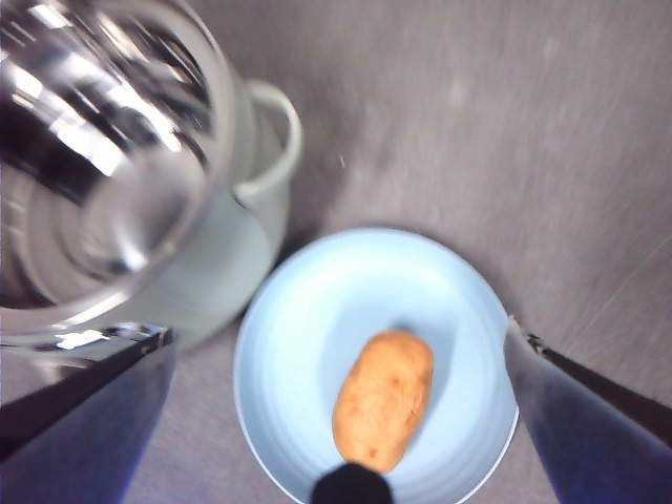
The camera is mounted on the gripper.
<question>Suppose the steamer and the potato switched positions. On which side of the potato would the steamer then be, left or right?</question>
<answer>right</answer>
<question>Is the potato's center x pixel coordinate less than the lid's?</question>
<answer>no</answer>
<question>After mirroring the image left-to-right, which would appear higher, the potato or the steamer?</question>
<answer>the steamer</answer>
<question>Which direction, left or right, is a sideways-moving arm going if it passes over the steamer before the lid?</question>
<answer>left</answer>
<question>Scanning this photo from bottom to top, which do you reach first, the potato or the steamer?</question>
<answer>the potato</answer>
